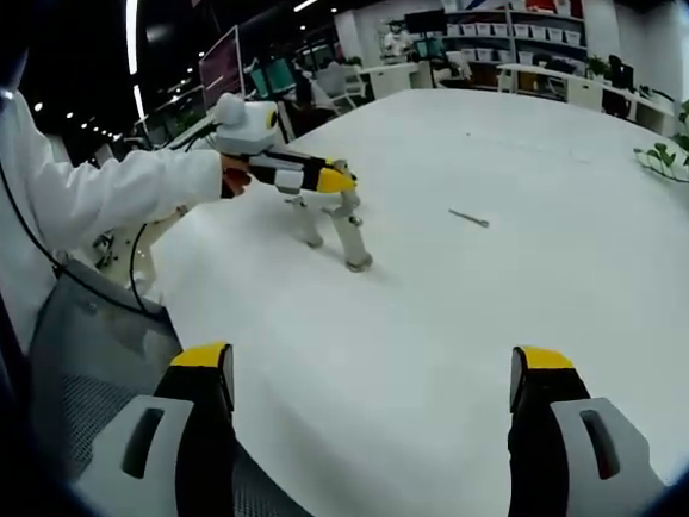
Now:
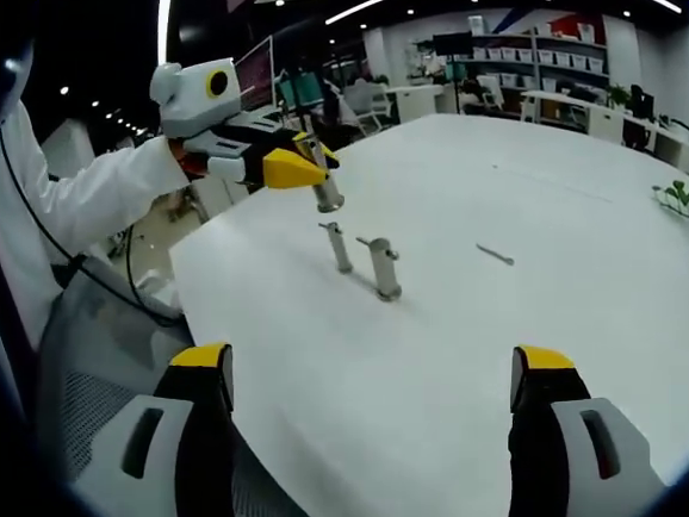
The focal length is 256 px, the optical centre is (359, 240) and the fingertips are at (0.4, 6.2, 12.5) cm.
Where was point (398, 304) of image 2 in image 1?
[370, 274]
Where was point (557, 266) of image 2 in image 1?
[536, 228]
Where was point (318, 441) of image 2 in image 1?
[316, 422]
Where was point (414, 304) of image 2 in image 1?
[386, 273]
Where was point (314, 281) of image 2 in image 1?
[285, 259]
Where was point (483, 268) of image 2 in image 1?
[458, 234]
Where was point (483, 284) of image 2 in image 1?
[458, 248]
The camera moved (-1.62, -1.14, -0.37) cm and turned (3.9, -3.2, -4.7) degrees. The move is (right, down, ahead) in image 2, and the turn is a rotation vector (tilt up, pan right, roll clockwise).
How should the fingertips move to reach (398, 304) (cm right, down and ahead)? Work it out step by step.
In image 1: (370, 274)
Lens distortion: too large to triangulate
Depth by eye ≈ 24.4 cm
Right of the camera ≈ 3.9 cm
Down from the camera ≈ 6.3 cm
Offset = (right, down, depth) − fingertips = (3.9, 6.3, 24.4) − (0.4, 6.2, 12.5) = (3.5, 0.1, 11.9) cm
Between the fingers? no
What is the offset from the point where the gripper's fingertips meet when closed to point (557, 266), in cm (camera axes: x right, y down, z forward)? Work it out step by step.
In image 1: (536, 228)
Lens distortion: too large to triangulate
Depth by eye ≈ 22.7 cm
Right of the camera ≈ 22.6 cm
Down from the camera ≈ 3.0 cm
Offset = (right, down, depth) − fingertips = (22.6, 3.0, 22.7) − (0.4, 6.2, 12.5) = (22.2, -3.2, 10.2) cm
Between the fingers? no
